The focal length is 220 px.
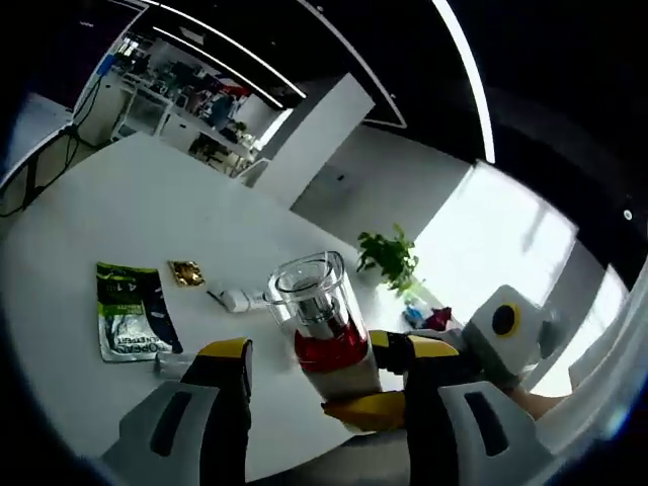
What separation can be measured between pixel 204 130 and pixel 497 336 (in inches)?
103.72

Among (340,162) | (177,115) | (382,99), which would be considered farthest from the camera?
(340,162)

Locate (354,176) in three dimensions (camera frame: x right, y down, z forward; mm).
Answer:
(439, -1116, 3480)

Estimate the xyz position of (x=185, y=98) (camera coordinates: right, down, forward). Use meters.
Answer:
(-2.594, -2.618, 2.569)

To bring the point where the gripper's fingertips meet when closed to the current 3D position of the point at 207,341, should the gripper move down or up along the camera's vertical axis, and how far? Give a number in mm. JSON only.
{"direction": "down", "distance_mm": 94}

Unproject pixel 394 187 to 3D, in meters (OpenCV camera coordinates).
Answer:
(0.968, -0.815, 2.998)

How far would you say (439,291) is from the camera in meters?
2.263

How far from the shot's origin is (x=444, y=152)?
2.648 meters

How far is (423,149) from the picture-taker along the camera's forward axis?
2.874m

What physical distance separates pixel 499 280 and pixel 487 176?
1390 millimetres

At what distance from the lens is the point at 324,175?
12.767 ft

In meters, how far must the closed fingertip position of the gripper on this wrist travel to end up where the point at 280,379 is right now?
0.248

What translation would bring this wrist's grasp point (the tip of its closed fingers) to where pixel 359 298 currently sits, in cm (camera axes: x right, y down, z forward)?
(13.4, 18.2, 75.7)

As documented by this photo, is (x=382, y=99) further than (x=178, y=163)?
Yes

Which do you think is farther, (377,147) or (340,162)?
(340,162)

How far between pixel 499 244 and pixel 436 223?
35.24 inches

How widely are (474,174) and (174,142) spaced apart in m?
3.661

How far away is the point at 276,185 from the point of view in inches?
116.44

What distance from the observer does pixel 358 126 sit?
12.578ft

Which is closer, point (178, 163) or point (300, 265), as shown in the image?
point (300, 265)

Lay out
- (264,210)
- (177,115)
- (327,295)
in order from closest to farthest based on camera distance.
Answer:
(327,295) < (264,210) < (177,115)

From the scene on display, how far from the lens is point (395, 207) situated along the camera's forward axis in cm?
290.2

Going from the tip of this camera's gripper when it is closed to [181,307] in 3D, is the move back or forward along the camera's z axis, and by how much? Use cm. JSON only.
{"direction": "forward", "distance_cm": 14.2}

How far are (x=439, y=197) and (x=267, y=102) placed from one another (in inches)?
208.93

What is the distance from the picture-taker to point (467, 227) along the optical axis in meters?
2.257

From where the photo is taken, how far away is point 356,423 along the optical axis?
88 millimetres

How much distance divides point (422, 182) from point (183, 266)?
3.038 metres
